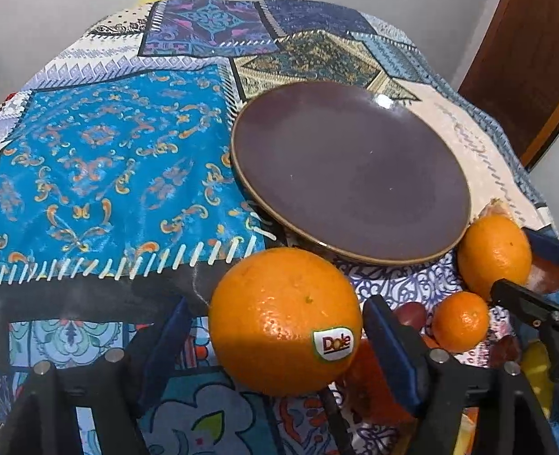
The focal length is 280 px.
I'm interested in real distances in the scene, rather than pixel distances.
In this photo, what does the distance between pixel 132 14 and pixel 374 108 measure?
40.0 centimetres

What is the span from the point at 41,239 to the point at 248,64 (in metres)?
0.306

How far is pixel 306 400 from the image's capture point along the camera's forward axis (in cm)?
11.4

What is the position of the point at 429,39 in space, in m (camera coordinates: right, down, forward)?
(0.983, -1.227, 1.303)

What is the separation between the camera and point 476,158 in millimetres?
257

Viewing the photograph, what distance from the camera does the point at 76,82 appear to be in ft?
0.767

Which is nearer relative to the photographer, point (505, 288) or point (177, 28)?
point (505, 288)

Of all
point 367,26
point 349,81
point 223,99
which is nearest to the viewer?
point 223,99

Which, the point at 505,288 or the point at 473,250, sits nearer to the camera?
the point at 505,288

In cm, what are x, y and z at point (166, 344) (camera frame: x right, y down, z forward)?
(-3.6, 3.7, 7.8)

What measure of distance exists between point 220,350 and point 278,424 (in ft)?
0.167

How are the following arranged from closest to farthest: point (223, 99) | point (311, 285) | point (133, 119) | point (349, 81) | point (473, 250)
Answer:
point (311, 285) → point (473, 250) → point (133, 119) → point (223, 99) → point (349, 81)

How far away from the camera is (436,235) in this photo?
161 millimetres

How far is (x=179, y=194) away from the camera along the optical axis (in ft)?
0.537

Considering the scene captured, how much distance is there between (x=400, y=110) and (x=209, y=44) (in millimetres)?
280

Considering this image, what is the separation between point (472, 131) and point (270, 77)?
275 millimetres

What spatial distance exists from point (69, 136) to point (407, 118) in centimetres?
30.6

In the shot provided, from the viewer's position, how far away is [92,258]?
0.447ft

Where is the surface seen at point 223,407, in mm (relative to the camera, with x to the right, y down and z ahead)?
(-26, 83, 107)

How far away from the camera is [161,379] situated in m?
0.069

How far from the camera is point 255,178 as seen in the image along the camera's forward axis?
0.167 m

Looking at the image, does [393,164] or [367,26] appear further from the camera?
[367,26]

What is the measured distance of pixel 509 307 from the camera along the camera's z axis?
0.119m
